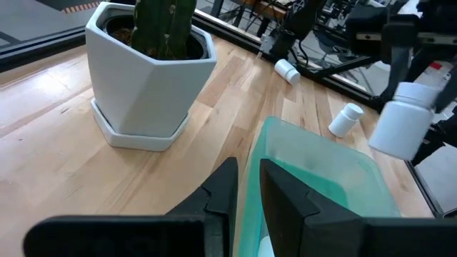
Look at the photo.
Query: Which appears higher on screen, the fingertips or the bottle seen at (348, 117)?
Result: the bottle seen at (348, 117)
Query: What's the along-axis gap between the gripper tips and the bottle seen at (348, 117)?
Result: 36.3cm
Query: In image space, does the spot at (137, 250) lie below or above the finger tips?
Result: below
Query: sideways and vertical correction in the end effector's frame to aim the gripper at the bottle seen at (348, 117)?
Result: 23.3cm to the right; 8.2cm down
